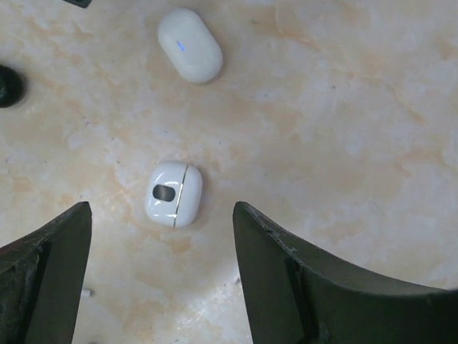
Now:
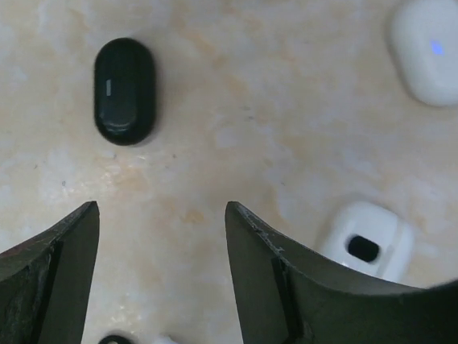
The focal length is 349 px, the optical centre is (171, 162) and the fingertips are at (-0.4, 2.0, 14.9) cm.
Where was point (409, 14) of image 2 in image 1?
[162, 27]
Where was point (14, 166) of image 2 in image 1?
out of view
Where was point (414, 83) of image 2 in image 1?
[179, 71]
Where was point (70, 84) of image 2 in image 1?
out of view
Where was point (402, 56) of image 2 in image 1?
[169, 55]
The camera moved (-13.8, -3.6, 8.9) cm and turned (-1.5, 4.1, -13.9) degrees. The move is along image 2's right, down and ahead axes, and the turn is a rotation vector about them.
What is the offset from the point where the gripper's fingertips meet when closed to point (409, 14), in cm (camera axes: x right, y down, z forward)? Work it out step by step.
In image 1: (162, 27)
Lens distortion: small
Without the rotation = (162, 27) rotated by (1.5, -4.1, 13.9) degrees = (171, 15)
Parallax in x = 171 − 409 = -238 px
Pixels from centre = 171 − 171 = 0 px
Depth = (focal length × move right − pixels from centre × move ahead) ÷ parallax = (349 × (-13.8) − 0 × 8.9) ÷ (-238) = (-4816.2 − 0) ÷ (-238) = -4816.2 ÷ (-238) = 20.2 cm
Right of the camera ≈ 13.9 cm
Down from the camera ≈ -8.7 cm
Offset = (right, down, depth) − fingertips = (13.9, -8.7, 20.2) − (-0.4, 2.0, 14.9) = (14.3, -10.7, 5.3) cm
Between the fingers? no
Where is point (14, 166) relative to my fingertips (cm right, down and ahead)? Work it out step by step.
In image 1: out of view, so can't triangulate
Depth ≈ 23.7 cm
Right of the camera ≈ -10.8 cm
Down from the camera ≈ 0.2 cm
Offset = (right, down, depth) − fingertips = (-10.8, 0.2, 23.7) − (-0.4, 2.0, 14.9) = (-10.4, -1.8, 8.8) cm
Between the fingers? no
